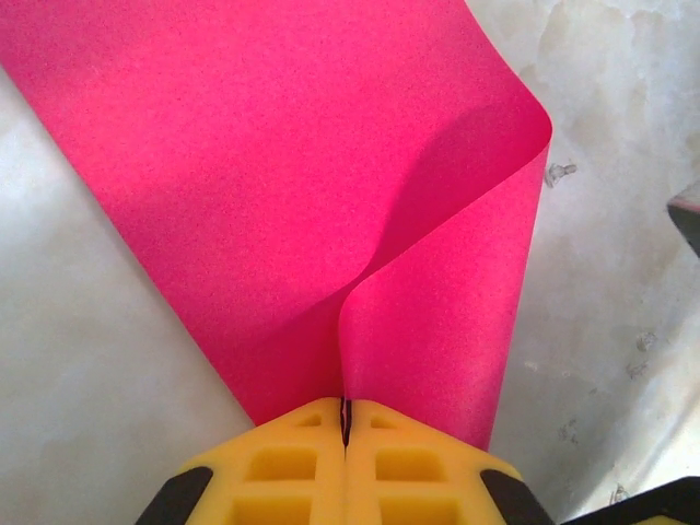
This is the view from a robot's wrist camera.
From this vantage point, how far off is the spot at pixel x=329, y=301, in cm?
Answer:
9.2 centimetres
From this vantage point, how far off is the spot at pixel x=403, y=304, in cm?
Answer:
10.0 centimetres
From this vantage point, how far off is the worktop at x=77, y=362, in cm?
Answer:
7.4 centimetres
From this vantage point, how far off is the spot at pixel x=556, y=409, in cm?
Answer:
12.8 centimetres
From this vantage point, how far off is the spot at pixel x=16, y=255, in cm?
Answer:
7.0 centimetres
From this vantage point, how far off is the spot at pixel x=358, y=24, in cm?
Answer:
9.5 centimetres
